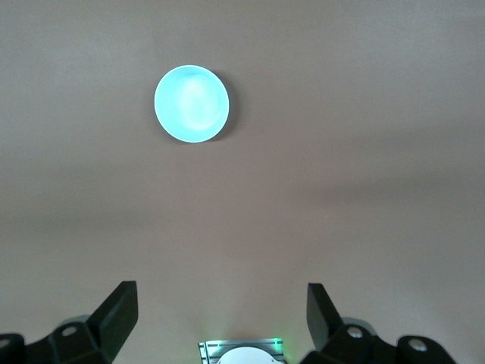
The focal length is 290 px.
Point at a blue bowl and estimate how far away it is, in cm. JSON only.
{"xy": [191, 105], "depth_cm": 50.4}
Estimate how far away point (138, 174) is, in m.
0.55
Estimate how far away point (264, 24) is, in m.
0.46
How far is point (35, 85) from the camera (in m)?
0.50
